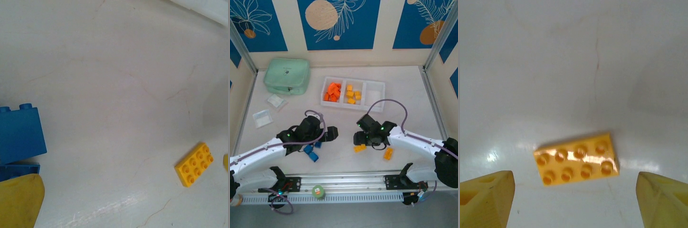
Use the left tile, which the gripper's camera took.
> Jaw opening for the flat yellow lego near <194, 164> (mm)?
approximately 34 millimetres
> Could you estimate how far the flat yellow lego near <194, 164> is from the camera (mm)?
approximately 257 millimetres
